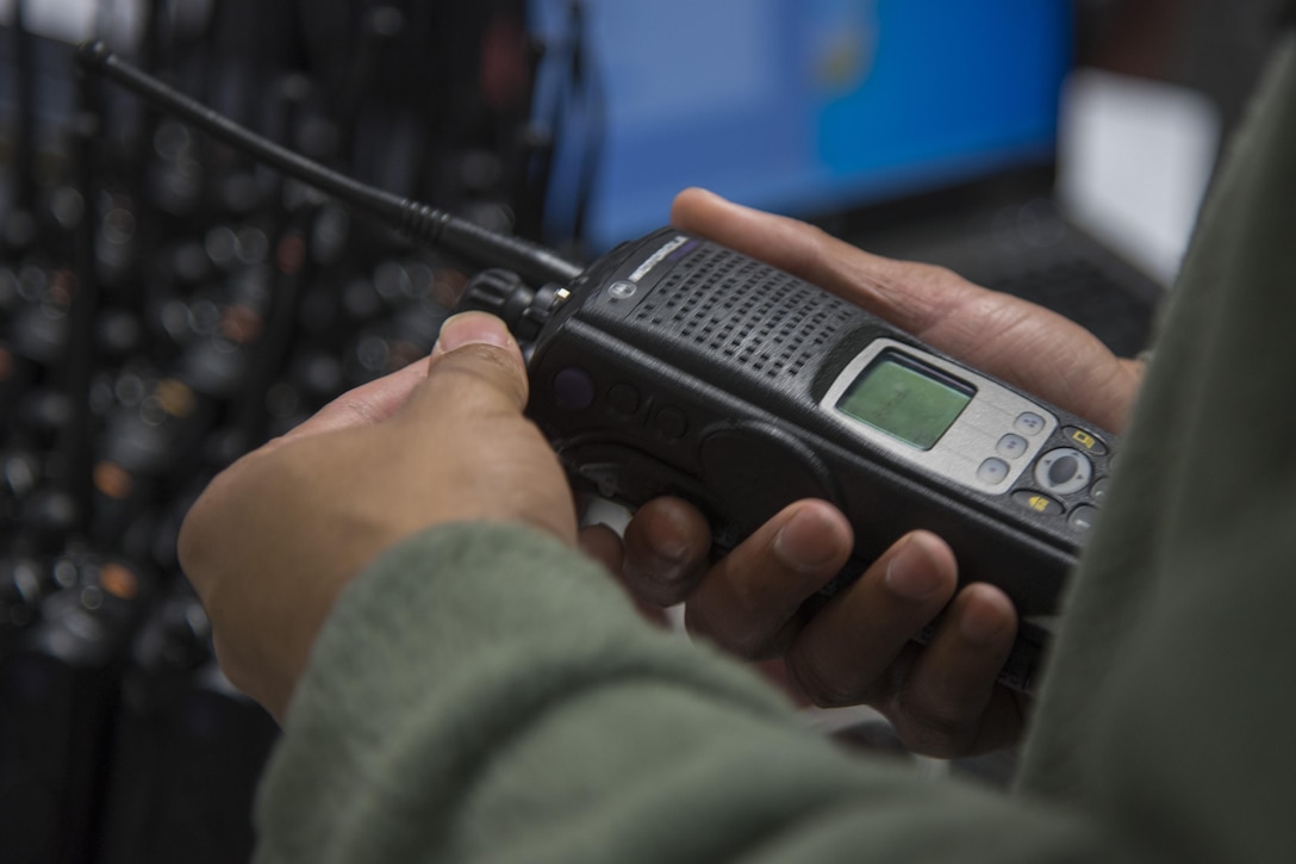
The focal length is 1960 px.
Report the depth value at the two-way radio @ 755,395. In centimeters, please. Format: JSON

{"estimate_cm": 38.4}

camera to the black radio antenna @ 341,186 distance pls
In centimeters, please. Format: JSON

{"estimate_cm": 41.8}

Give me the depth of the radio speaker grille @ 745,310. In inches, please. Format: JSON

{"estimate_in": 15.6}

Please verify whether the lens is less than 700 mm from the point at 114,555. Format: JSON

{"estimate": true}

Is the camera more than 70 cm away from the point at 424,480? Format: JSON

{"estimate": false}

